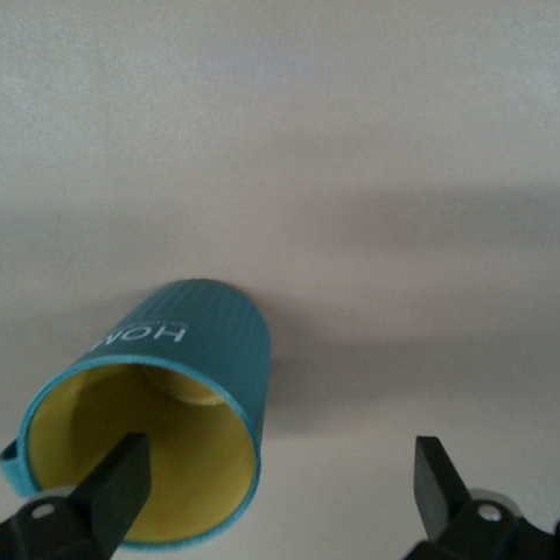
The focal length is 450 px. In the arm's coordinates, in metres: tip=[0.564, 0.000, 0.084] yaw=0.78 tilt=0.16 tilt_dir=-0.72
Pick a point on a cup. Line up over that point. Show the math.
Cup: at (167, 393)
Spot straight below the gripper: (293, 347)
Error right in the picture ≈ -0.072 m
Error up in the picture ≈ -0.027 m
Picture right, in the arm's axes = (cos(yaw), sin(yaw)) = (cos(0.78), sin(0.78)) = (0.711, 0.703)
Picture up, in the arm's axes = (-sin(yaw), cos(yaw)) = (-0.703, 0.711)
Move = error right × picture right + error up × picture up = -0.072 × (0.711, 0.703) + (-0.027) × (-0.703, 0.711) = (-0.032, -0.070) m
Target = tip + move = (0.564, 0.000) + (-0.032, -0.070) = (0.532, -0.070) m
Length of the move = √((-0.032)² + (-0.070)²) = 0.077 m
Already lined up (within 0.02 m)? 0.077 ≥ 0.02, so no
